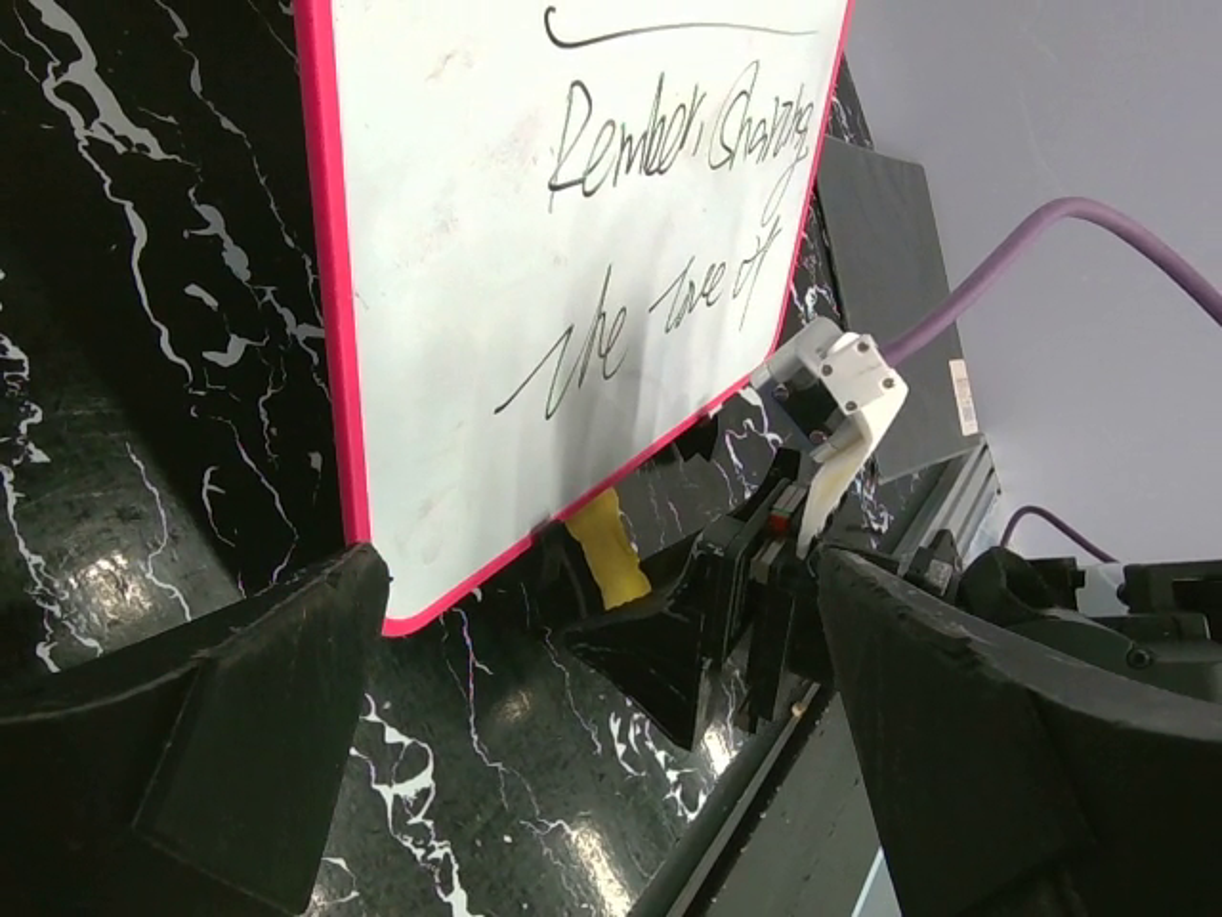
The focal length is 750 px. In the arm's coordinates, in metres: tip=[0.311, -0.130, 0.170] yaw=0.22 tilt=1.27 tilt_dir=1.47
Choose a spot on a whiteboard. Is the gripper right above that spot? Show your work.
Whiteboard: at (562, 186)
Going straight down, the gripper lands at: (272, 604)
Error right in the picture: about 0.028 m
Error up in the picture: about 0.127 m
Picture right, in the arm's axes = (cos(yaw), sin(yaw)) = (cos(0.22), sin(0.22)) = (0.976, 0.218)
Picture up, in the arm's axes = (-sin(yaw), cos(yaw)) = (-0.218, 0.976)
Move = error right * picture right + error up * picture up = 0.028 * (0.976, 0.218) + 0.127 * (-0.218, 0.976) = (0.000, 0.130) m
Target = tip + move = (0.311, -0.130) + (0.000, 0.130) = (0.311, 0.000) m
Length of the move = sqrt(0.000^2 + 0.130^2) = 0.130 m
Lined up (within 0.02 m)? 0.130 >= 0.02, so no
